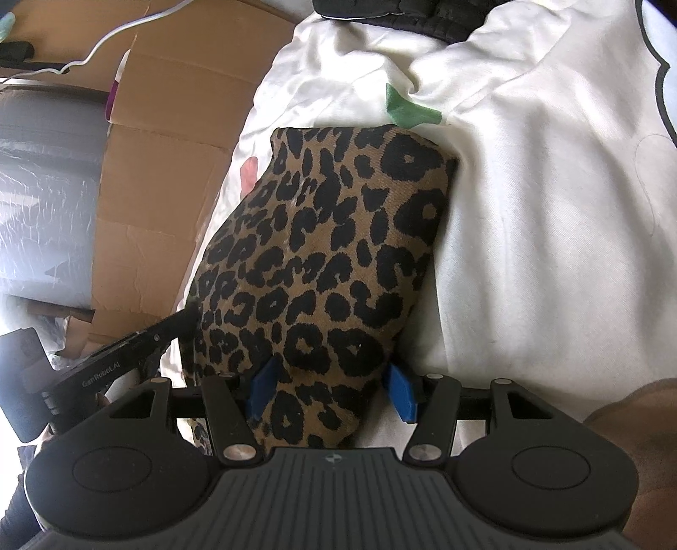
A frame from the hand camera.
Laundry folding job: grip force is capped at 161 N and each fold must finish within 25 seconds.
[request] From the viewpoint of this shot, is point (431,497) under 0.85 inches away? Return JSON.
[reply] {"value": false}
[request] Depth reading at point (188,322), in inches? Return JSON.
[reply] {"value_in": 9.6}
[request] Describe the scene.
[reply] A folded brown and black leopard-print fabric item lies on a wrinkled white sheet, with a black gripper with blue parts in front of it. Cardboard and a grey plastic-wrapped item are on the left, and a black fabric item is at the top.
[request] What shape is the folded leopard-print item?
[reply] It is a roughly four-sided, elongated shape with uneven edges.
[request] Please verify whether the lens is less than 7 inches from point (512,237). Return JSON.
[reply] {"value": true}
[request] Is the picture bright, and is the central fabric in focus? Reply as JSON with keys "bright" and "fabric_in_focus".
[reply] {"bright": true, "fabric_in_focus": true}
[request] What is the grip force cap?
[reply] The grip force is capped at 161 N.
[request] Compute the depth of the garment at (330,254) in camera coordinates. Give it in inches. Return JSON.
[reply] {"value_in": 6.3}
